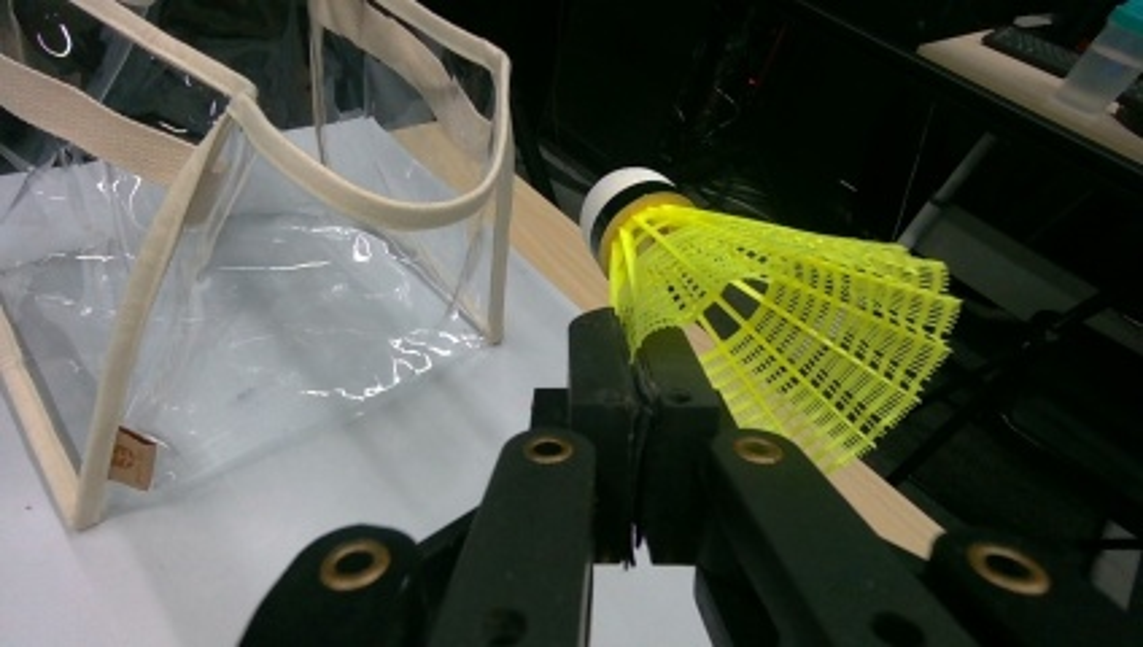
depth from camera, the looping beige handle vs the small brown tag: closer
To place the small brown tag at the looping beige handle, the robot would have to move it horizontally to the right in the image.
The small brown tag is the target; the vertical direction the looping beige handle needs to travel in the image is down.
